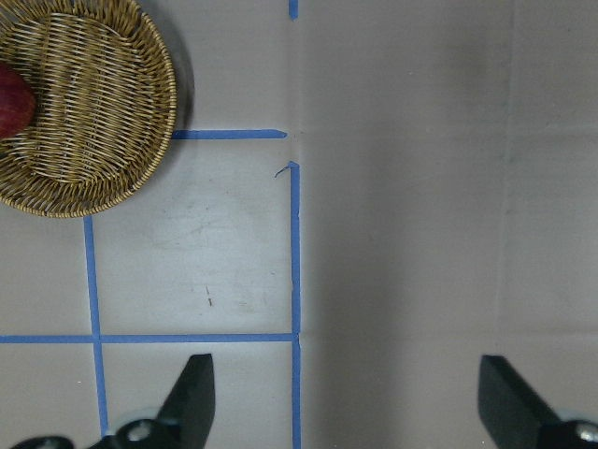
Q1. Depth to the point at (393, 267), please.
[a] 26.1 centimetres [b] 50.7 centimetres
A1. [b]

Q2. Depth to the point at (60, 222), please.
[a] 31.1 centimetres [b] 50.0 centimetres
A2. [b]

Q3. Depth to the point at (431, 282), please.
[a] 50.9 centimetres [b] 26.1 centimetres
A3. [a]

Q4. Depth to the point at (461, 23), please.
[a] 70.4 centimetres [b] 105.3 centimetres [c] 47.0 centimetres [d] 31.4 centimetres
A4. [c]

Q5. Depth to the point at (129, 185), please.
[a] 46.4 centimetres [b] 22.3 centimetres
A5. [a]

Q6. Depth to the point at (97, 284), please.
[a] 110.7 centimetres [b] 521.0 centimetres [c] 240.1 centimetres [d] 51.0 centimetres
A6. [d]

